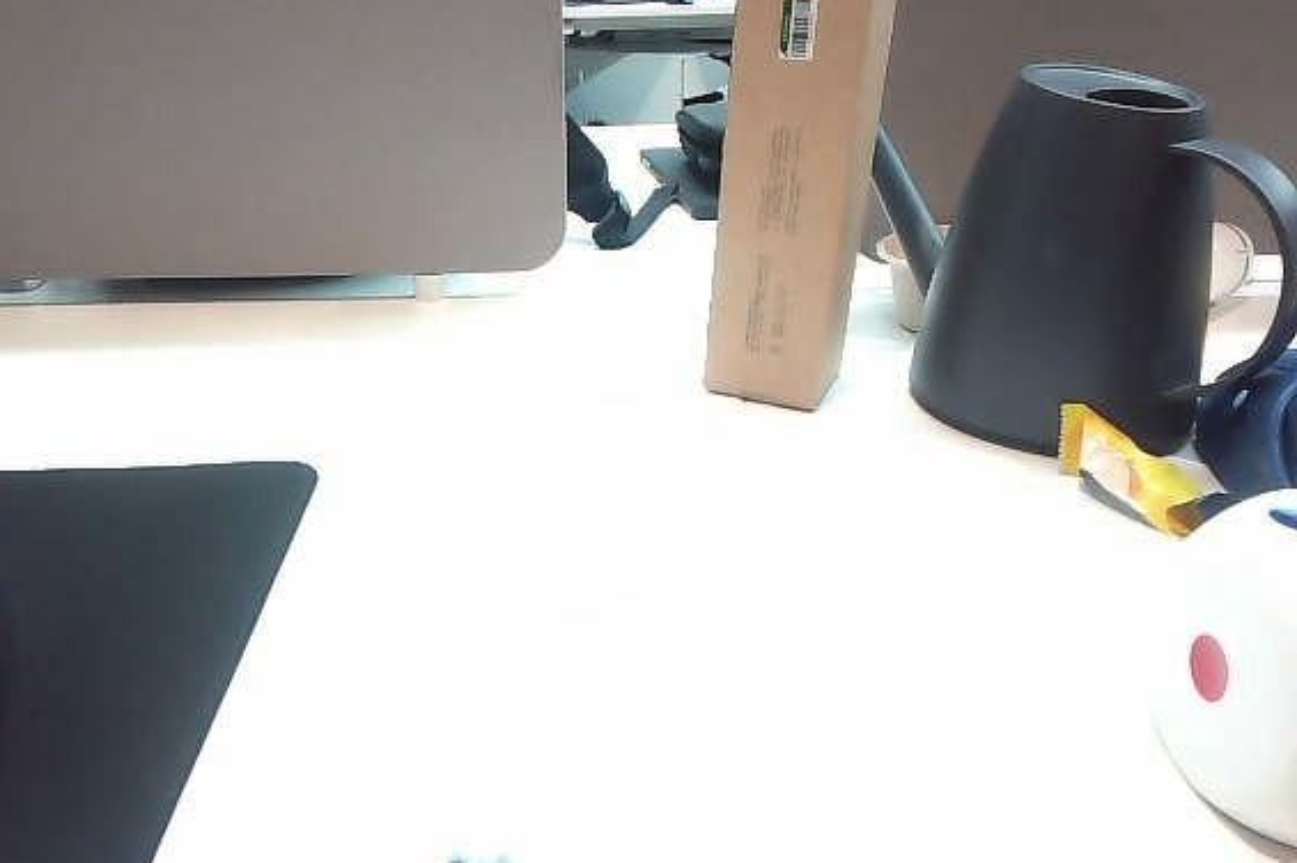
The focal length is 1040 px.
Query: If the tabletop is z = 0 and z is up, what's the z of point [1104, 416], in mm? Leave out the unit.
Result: 25
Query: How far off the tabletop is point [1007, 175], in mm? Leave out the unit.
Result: 129
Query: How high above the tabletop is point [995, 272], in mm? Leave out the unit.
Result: 83
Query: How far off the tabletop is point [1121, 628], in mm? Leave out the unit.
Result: 0
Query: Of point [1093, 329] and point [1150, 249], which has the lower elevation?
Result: point [1093, 329]
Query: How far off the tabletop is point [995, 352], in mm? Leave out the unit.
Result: 45
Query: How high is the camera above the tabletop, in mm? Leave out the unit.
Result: 238
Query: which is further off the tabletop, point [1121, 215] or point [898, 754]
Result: point [1121, 215]
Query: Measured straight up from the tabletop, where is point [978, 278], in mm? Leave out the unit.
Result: 78
